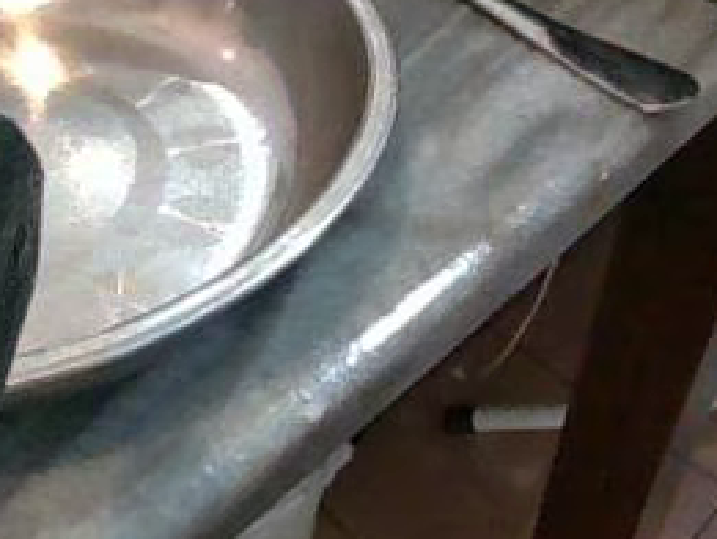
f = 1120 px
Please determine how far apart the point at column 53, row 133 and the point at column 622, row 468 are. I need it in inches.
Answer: Around 19.1in, point to point.
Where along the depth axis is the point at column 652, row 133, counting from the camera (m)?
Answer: Roughly 0.244m from the viewpoint.
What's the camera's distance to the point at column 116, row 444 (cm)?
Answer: Somewhere near 17.8cm.
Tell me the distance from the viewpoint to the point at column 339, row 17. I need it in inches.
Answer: That's 8.9in.
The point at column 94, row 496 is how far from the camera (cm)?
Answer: Estimated at 17.2cm.
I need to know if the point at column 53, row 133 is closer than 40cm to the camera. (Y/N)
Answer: Y
